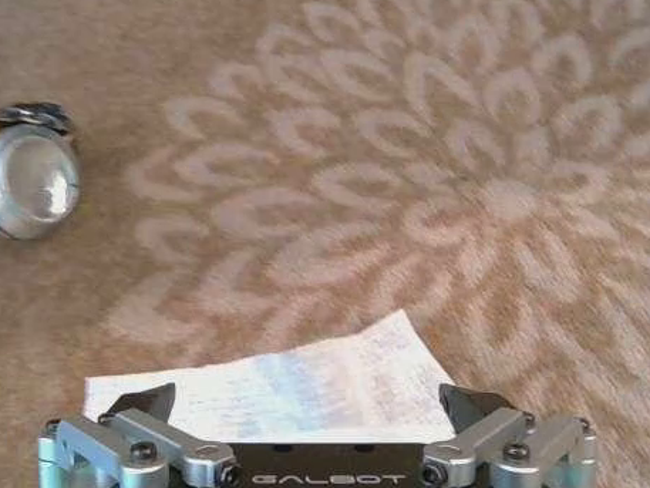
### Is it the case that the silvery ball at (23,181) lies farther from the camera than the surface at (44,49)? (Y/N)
N

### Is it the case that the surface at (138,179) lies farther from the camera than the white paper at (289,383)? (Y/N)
Y

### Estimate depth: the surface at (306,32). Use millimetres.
415 millimetres

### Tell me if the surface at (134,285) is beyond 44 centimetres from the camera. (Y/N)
N

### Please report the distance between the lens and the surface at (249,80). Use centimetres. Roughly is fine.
39 centimetres

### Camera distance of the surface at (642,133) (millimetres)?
354 millimetres

